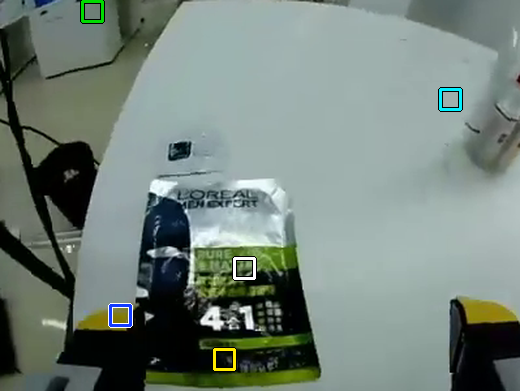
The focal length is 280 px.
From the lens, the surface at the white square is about 18.6 cm away.
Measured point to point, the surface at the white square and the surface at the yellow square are 6.4 cm apart.
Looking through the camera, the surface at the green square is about 156.0 cm away.
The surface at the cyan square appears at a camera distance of 38.3 cm.
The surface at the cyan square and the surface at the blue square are 53.4 cm apart.
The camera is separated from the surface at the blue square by 8.9 cm.
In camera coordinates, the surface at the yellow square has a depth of 14.7 cm.
